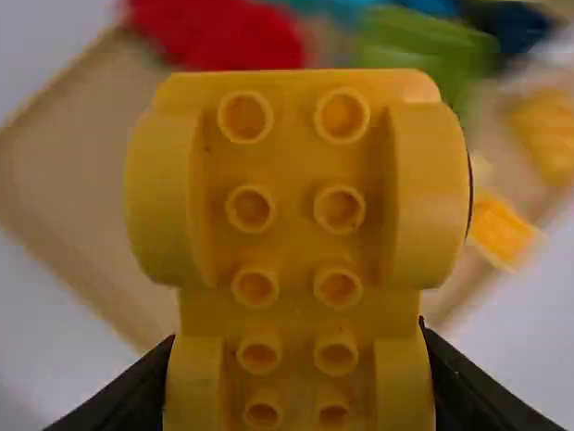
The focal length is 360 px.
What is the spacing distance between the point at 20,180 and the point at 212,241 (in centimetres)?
20.2

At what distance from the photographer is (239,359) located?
2.86 inches

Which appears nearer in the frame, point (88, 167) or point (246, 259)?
point (246, 259)

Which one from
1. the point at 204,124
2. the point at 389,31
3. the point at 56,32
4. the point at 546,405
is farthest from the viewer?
the point at 546,405

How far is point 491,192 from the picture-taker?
0.245 meters

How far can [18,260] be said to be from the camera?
0.705 feet

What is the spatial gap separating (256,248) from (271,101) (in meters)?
0.027

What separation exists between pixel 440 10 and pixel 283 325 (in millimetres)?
215

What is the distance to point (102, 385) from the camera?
224 mm

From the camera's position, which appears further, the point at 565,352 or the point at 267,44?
the point at 565,352

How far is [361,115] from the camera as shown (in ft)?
0.197

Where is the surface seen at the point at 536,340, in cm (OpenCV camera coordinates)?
(18.4, 9.2, 25.7)

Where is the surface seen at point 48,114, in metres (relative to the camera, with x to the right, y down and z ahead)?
(-0.138, -0.059, 0.212)

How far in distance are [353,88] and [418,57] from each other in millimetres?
165

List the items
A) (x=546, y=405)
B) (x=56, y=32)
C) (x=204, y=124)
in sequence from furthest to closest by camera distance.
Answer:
(x=546, y=405), (x=56, y=32), (x=204, y=124)

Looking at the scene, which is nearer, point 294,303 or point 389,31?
point 294,303

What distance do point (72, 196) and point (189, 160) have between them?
0.193 m

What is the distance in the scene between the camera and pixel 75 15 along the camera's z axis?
21.5 centimetres

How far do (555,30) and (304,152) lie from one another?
231mm

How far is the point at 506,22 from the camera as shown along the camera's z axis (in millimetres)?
206

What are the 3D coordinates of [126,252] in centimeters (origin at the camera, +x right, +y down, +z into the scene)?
(-9.7, 2.2, 22.0)

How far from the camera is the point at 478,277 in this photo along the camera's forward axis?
24.5cm

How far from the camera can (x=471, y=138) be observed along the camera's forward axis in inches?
9.55
